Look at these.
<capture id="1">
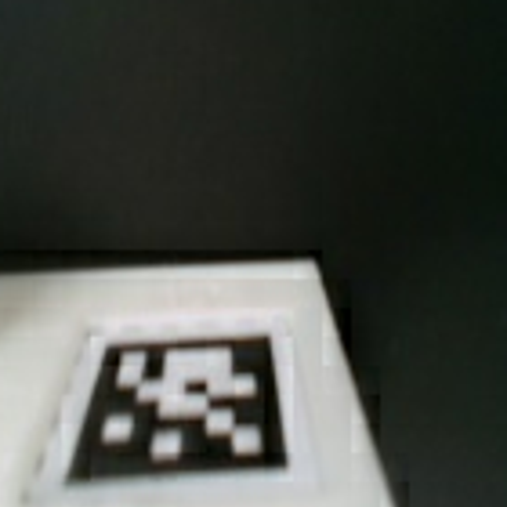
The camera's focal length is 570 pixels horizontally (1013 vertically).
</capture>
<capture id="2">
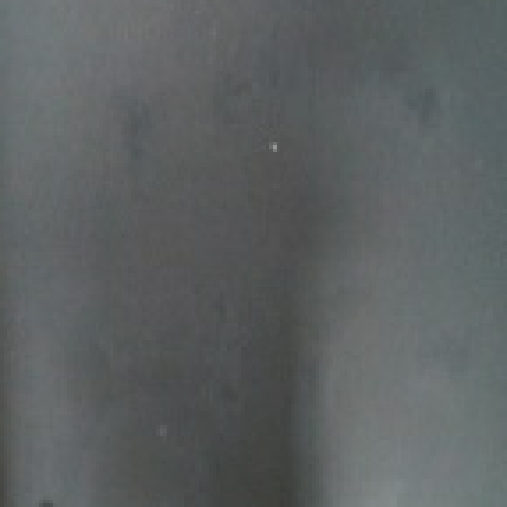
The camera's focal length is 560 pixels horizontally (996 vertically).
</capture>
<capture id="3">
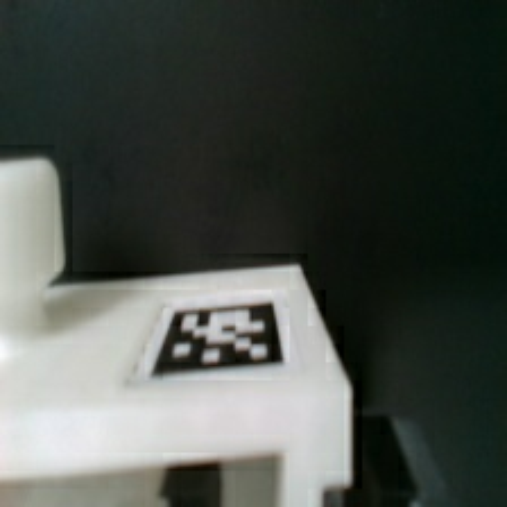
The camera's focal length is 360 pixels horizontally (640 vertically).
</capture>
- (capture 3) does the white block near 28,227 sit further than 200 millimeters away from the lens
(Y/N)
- N
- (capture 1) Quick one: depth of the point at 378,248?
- About 91 millimeters
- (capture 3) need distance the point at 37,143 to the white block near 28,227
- About 24 millimeters
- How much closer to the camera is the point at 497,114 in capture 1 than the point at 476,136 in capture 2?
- 47 millimeters
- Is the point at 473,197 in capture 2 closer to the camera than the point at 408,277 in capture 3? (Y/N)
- N
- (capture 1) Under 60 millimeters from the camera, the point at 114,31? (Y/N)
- N
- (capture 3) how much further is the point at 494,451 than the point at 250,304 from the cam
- About 25 millimeters
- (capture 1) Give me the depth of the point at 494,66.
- About 88 millimeters
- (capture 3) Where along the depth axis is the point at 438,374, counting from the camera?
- About 96 millimeters
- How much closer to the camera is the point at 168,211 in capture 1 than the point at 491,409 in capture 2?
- 60 millimeters
